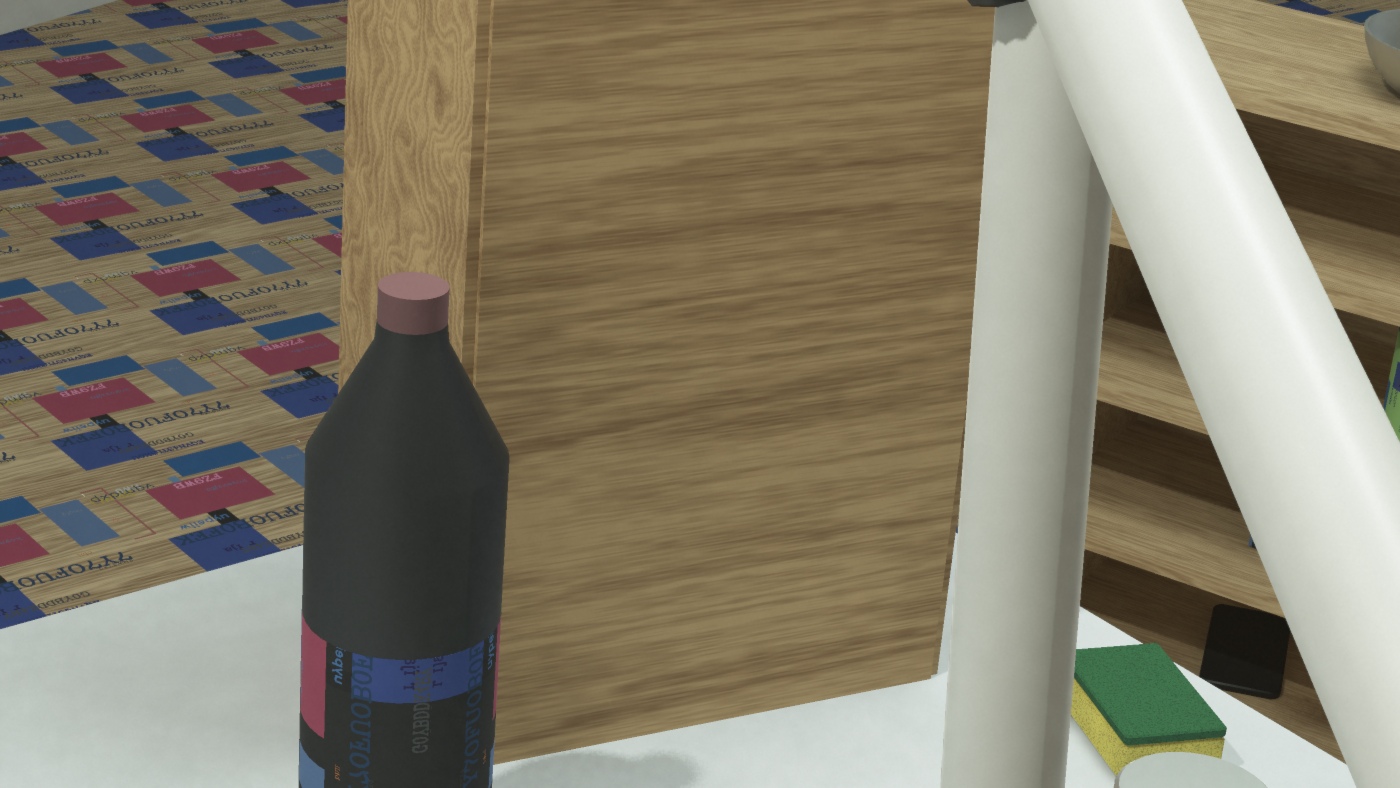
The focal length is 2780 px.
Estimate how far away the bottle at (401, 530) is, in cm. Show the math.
Physical span ≈ 8.6 cm
Opposite edges: (304, 528), (504, 533)
Span in the image = √((504 - 304)² + (533 - 528)²) = 200 px
Distance from the camera = focal length × physical span / span in the image = 2780 × 8.6 / 200 = 119.5 cm
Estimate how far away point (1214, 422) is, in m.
0.73
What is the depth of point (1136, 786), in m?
1.25
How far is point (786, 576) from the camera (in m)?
1.45
